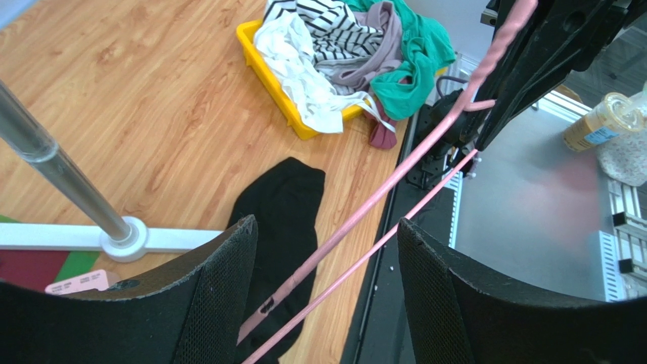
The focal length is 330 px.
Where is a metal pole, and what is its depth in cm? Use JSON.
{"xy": [23, 133], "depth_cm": 21.2}
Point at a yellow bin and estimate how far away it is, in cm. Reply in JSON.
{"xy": [245, 31], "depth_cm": 59.2}
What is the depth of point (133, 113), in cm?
53.7
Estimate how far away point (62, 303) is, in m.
0.042
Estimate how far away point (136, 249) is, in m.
0.433
